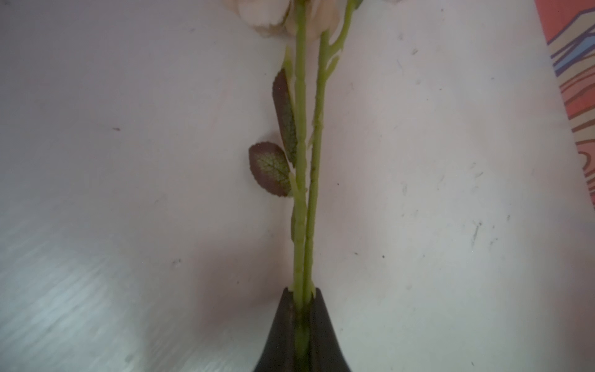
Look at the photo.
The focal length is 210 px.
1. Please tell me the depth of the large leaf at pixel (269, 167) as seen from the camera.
Around 8.9 cm.
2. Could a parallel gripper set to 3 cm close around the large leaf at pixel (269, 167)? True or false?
True.
